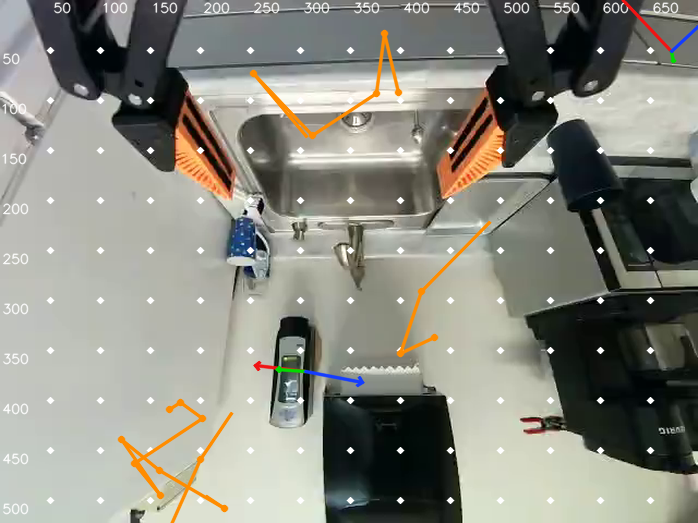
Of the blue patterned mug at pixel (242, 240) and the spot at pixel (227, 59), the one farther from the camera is the blue patterned mug at pixel (242, 240).
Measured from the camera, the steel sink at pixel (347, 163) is 35 in away.
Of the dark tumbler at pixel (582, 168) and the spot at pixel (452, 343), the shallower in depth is the dark tumbler at pixel (582, 168).
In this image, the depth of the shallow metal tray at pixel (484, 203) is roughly 31 in.
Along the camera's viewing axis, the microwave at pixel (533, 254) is 28 in out.
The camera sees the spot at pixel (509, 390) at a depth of 31 in.
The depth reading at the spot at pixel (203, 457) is 29 in.
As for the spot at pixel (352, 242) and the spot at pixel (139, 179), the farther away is the spot at pixel (352, 242).
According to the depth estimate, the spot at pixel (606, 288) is 20 in from the camera.
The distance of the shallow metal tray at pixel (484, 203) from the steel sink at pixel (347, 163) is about 18 in.
